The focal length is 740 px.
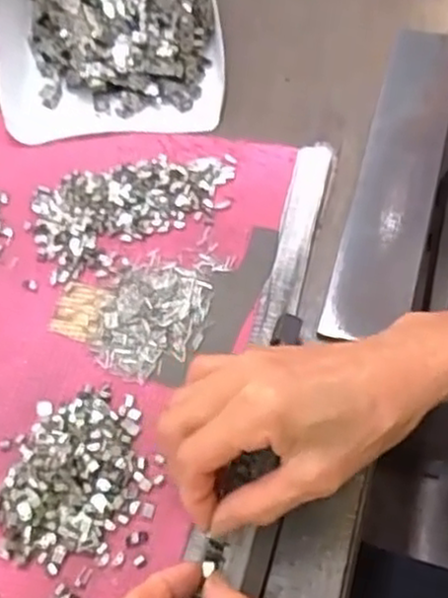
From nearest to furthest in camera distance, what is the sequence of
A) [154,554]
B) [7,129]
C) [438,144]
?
[154,554] → [438,144] → [7,129]

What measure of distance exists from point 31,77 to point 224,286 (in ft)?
0.746

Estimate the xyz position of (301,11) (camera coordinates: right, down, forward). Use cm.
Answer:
(5.8, -21.1, 55.6)

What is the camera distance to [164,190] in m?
0.469

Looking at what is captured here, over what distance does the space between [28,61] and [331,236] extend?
257 mm

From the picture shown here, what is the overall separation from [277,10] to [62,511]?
38.6 cm

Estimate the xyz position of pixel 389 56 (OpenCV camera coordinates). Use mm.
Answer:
(114, -165, 508)

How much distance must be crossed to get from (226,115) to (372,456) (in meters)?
0.283

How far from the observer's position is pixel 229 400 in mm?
313

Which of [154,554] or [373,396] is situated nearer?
[373,396]

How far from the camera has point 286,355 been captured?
329 mm

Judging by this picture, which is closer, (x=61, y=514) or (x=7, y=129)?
(x=61, y=514)

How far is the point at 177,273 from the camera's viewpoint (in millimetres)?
441

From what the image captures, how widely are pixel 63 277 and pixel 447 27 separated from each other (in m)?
0.326

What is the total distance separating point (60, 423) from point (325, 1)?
369 millimetres

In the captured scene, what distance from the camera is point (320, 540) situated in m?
0.365

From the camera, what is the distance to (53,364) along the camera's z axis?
1.394ft

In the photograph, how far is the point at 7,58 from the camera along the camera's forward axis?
0.532 m

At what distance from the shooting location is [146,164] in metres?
0.482

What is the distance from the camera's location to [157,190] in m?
0.470

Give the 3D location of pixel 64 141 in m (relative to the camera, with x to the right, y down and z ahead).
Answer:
(-0.106, -0.105, 0.513)

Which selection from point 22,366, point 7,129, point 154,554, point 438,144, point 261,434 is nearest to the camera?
point 261,434

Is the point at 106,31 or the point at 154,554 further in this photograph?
the point at 106,31
